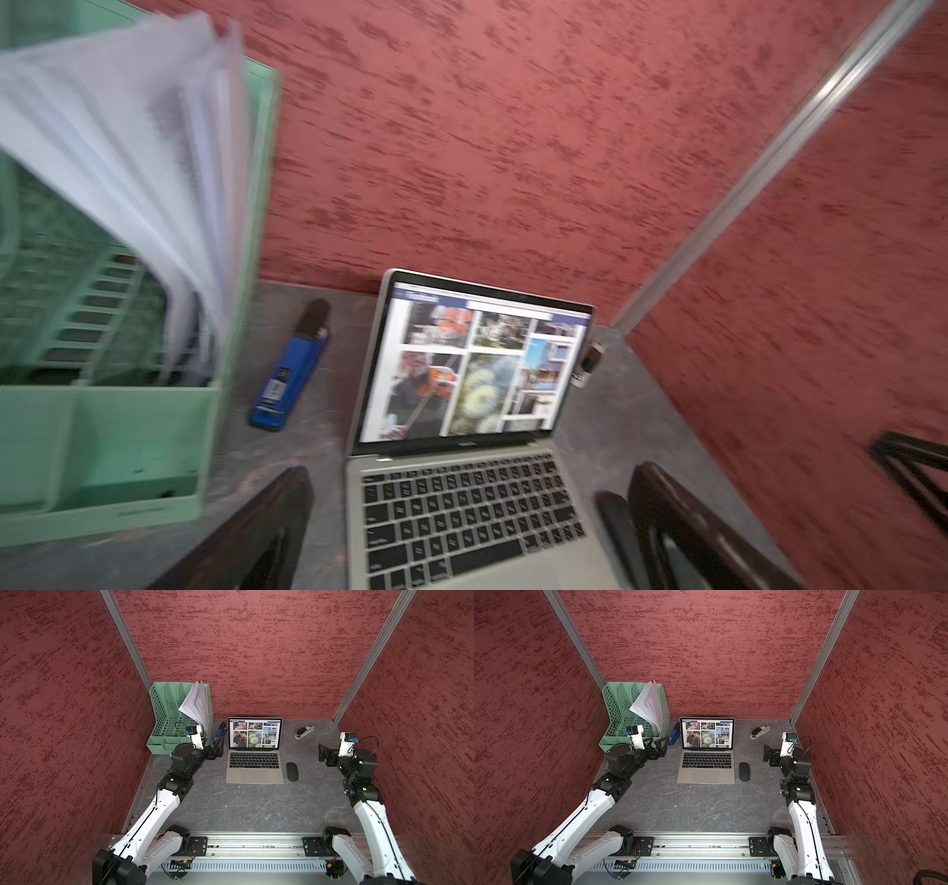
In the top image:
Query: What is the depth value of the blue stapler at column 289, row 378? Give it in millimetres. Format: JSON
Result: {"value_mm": 366}
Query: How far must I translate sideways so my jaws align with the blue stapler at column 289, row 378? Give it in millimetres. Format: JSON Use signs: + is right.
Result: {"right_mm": -198}
